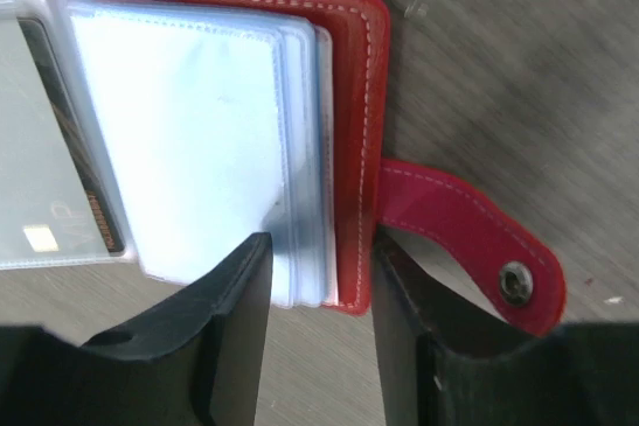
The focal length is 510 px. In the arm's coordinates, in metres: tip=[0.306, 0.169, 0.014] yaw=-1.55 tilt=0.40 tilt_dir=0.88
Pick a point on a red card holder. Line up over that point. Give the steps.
Red card holder: pixel (422, 201)
Going straight down, the gripper lands at: (317, 244)
Gap right in the image ≈ 0.028 m
Gap up in the image ≈ 0.022 m
Image right, in the arm's axes = (cos(yaw), sin(yaw)) = (cos(-1.55), sin(-1.55)) = (0.021, -1.000)
Image up, in the arm's axes = (-sin(yaw), cos(yaw)) = (1.000, 0.021)
Move = gap right × image right + gap up × image up = 0.028 × (0.021, -1.000) + 0.022 × (1.000, 0.021) = (0.023, -0.028) m
New position = tip + move = (0.306, 0.169) + (0.023, -0.028) = (0.329, 0.141) m
Distance to move = √(0.023² + (-0.028)²) = 0.036 m
Lined up before the move (within 0.02 m)? 0.036 ≥ 0.02, so no
